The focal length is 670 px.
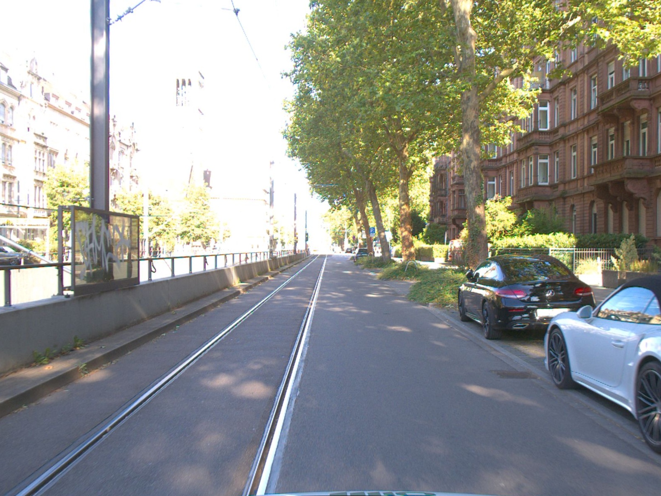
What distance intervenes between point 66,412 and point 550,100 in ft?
154

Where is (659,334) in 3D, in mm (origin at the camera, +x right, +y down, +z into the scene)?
(2730, 681, 5463)

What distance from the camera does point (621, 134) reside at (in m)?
36.5

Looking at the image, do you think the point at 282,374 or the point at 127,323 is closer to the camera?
the point at 282,374

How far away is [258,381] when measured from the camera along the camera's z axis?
772cm

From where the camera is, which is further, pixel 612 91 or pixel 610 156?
pixel 610 156

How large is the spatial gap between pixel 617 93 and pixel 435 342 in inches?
1126

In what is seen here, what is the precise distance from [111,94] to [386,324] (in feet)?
21.8

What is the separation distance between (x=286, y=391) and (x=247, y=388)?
1.38 ft

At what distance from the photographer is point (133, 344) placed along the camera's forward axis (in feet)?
32.6

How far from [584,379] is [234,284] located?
60.1ft

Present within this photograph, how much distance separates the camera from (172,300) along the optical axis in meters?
14.7

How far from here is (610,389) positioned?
6.43m

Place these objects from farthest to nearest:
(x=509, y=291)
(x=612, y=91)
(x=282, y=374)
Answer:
1. (x=612, y=91)
2. (x=509, y=291)
3. (x=282, y=374)

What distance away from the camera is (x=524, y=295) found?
35.2 feet

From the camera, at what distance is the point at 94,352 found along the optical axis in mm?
8966

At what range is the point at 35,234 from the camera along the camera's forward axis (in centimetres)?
7047

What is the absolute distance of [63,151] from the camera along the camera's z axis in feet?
253

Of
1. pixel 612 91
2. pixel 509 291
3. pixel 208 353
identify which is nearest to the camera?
pixel 208 353

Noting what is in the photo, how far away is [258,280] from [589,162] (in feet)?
79.6

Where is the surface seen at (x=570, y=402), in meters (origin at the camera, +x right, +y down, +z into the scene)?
(2.52, 1.54, 6.94)

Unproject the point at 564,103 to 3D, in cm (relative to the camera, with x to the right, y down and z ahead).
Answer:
(1614, -946, 4550)

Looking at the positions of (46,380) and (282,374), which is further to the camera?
(282,374)
